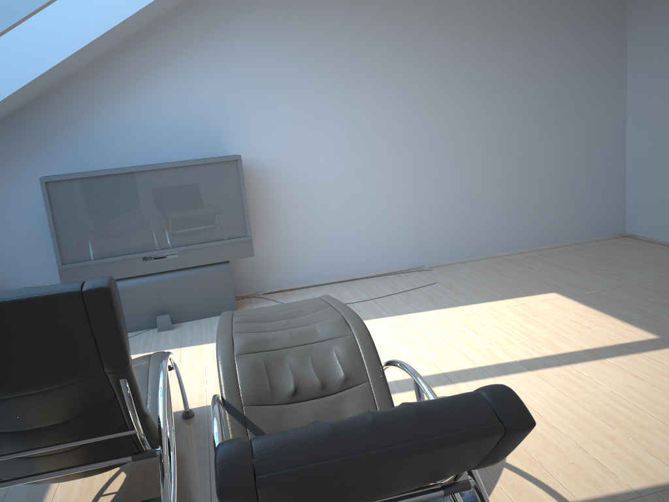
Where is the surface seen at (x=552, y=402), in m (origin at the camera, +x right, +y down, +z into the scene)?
(1.21, 0.85, 3.23)

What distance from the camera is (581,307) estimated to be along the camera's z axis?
15.3ft

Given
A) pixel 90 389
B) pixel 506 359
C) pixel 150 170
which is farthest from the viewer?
pixel 150 170

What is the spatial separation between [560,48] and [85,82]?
484 centimetres

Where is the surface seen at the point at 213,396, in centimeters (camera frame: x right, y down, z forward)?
(-47, 57, 226)

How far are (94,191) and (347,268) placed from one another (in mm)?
2586

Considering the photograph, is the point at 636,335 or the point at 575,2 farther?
the point at 575,2

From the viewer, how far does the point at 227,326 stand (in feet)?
9.34

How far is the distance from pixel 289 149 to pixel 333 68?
0.91m

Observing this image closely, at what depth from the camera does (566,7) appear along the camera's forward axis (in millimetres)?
6165

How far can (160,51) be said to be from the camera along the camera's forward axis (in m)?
5.33

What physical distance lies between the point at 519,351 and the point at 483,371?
0.41 m

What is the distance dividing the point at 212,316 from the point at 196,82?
2.20m

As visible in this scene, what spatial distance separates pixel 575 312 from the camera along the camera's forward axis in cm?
456

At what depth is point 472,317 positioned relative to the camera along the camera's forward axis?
4694mm

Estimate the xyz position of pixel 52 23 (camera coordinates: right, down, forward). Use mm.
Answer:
(-2185, -1765, 4491)

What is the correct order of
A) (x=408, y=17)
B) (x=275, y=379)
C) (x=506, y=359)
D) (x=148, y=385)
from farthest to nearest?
(x=408, y=17), (x=506, y=359), (x=148, y=385), (x=275, y=379)

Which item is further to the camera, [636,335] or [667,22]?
[667,22]

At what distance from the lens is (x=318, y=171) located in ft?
19.3

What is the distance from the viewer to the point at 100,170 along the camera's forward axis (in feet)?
16.3

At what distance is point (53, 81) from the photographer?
4994mm

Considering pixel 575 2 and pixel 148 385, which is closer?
pixel 148 385

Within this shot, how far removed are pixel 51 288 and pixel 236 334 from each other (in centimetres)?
115
